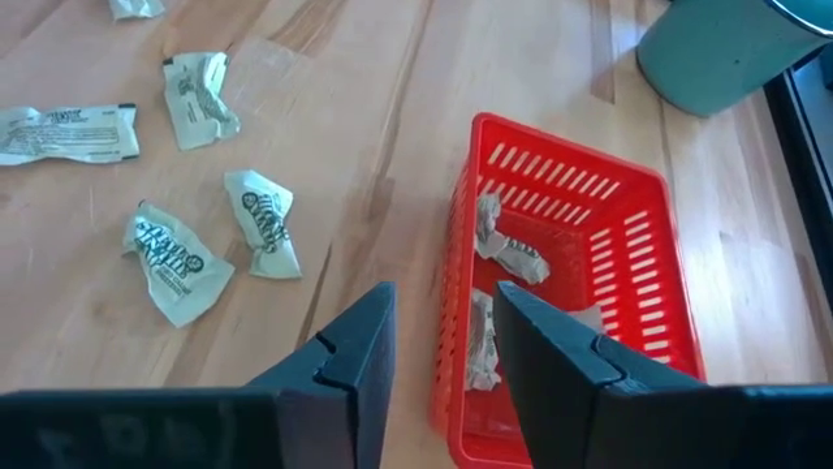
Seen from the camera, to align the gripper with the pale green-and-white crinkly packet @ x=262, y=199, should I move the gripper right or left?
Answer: Left.
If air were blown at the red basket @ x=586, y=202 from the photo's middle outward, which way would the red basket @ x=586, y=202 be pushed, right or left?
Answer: Right.
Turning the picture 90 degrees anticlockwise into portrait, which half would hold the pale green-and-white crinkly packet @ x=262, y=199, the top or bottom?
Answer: Bottom.
